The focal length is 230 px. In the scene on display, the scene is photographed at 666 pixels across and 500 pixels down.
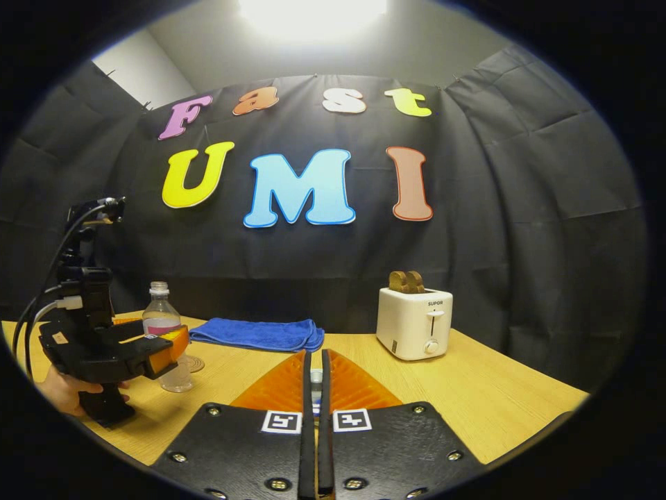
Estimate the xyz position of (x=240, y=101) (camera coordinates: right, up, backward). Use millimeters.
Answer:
(-427, 830, -781)

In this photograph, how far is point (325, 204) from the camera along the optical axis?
66.6 cm

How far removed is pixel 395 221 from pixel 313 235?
26.0cm

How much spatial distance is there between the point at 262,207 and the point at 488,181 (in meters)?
0.811

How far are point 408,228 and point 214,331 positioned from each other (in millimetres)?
661

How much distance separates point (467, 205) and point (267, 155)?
2.421 feet

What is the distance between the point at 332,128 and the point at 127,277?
104.7 centimetres

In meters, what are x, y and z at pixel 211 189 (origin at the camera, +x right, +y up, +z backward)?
(-0.410, 0.241, -0.653)

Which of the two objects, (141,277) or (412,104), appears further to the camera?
(412,104)

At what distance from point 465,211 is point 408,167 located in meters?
0.265

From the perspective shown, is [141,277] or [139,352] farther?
[141,277]

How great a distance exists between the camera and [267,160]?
27.36 inches

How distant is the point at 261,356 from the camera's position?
42.5 cm

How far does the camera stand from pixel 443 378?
304mm

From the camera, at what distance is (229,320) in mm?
598

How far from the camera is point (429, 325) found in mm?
387

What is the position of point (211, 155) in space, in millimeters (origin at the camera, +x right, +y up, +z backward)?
(-456, 419, -686)

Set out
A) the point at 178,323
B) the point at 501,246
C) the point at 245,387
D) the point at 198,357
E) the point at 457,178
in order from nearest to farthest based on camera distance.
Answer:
the point at 178,323
the point at 245,387
the point at 198,357
the point at 501,246
the point at 457,178

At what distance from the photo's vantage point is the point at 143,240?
61.1cm

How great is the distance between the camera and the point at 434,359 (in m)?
0.395

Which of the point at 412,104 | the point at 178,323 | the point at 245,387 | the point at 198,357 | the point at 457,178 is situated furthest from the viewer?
the point at 412,104

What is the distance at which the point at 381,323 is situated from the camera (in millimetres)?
534
